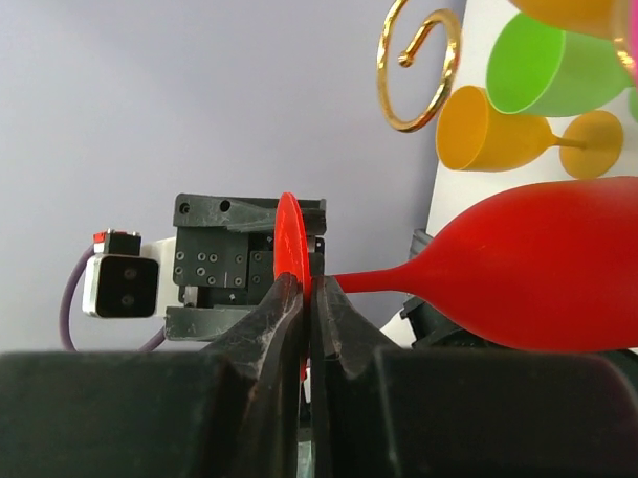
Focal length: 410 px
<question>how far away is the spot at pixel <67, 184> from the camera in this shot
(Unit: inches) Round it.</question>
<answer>24 in</answer>
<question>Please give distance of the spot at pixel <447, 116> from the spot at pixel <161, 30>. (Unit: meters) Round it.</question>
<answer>0.42 m</answer>
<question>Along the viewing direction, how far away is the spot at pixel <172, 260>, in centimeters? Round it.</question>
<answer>28 cm</answer>
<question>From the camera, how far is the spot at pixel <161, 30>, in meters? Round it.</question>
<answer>0.57 m</answer>
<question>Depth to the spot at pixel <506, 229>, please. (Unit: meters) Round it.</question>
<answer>0.17 m</answer>
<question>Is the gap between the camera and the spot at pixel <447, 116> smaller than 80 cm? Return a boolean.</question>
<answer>true</answer>
